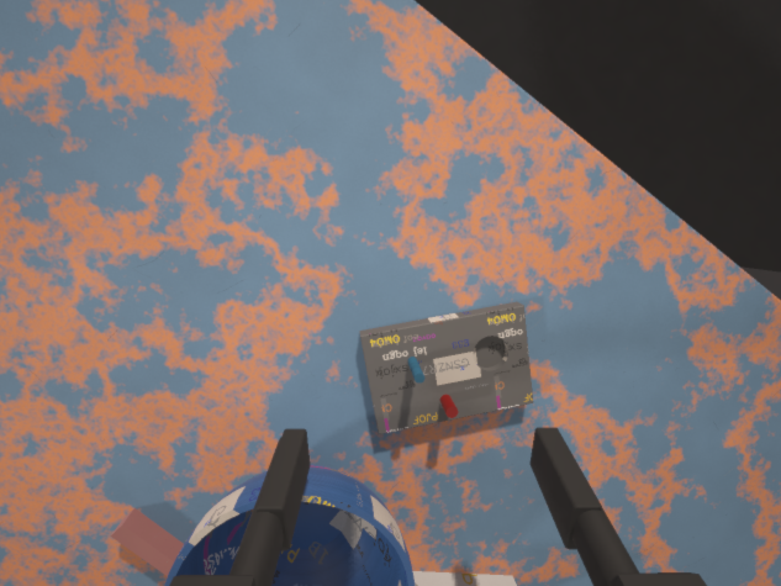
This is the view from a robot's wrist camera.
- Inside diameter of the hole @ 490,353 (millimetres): 17 mm
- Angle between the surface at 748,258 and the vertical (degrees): 0 deg
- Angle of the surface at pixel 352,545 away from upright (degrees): 46 deg
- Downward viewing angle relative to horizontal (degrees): 78 deg
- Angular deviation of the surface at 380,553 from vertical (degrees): 32 deg
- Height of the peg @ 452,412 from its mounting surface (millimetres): 13 mm
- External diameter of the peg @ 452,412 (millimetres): 6 mm
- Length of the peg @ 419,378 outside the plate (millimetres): 20 mm
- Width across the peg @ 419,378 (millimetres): 4 mm
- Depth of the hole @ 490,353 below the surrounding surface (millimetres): 4 mm
